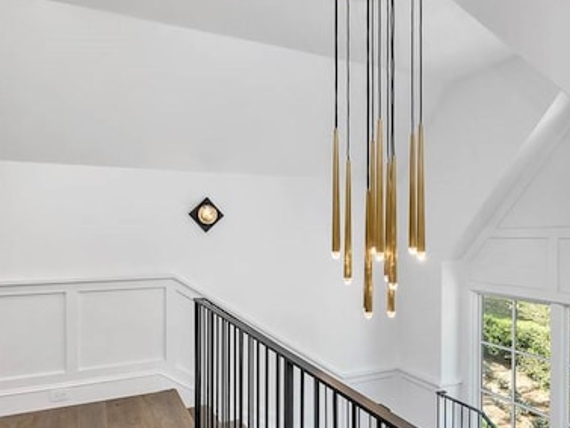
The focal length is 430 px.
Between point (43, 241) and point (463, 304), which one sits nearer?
point (43, 241)

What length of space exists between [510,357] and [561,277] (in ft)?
3.14

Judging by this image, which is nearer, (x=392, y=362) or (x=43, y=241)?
(x=43, y=241)

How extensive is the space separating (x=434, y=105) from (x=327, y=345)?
262 centimetres

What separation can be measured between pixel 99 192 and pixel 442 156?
313cm

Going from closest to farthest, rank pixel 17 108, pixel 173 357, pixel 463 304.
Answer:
pixel 17 108
pixel 173 357
pixel 463 304

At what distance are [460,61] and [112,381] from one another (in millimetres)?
3756

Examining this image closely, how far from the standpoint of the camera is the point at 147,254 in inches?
144

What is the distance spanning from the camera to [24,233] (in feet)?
10.8

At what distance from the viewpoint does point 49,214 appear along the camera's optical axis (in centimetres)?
338

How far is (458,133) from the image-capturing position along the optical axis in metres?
4.04

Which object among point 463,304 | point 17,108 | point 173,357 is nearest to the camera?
point 17,108

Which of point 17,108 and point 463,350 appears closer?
point 17,108

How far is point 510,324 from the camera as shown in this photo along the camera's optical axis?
3.95 metres

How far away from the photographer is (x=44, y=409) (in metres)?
3.21

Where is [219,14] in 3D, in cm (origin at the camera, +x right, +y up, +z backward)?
(-40, 121, -277)

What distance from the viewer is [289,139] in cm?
399

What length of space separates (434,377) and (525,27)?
327 cm

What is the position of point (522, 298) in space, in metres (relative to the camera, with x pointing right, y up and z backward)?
(2.10, -0.76, -3.79)

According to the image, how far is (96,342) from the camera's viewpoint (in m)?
3.42

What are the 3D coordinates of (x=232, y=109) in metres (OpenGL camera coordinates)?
(-0.43, 0.83, -3.59)

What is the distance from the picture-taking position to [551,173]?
3564mm

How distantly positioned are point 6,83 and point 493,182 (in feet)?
12.2
